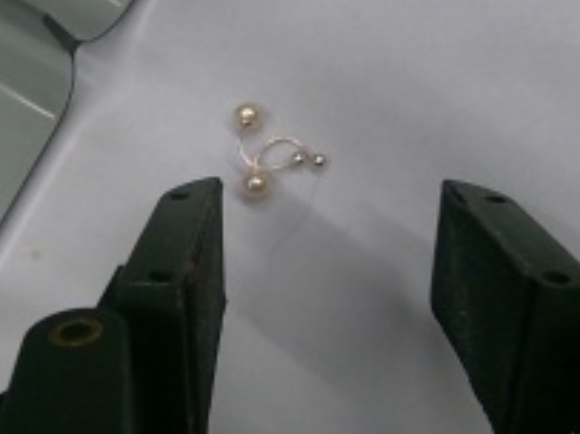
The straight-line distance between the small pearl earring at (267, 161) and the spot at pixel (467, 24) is 4.8 centimeters.
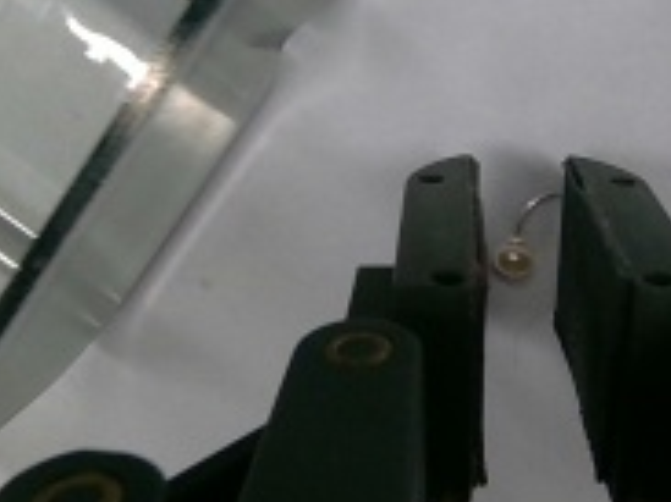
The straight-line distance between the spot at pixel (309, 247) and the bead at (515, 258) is 3.0 centimeters.
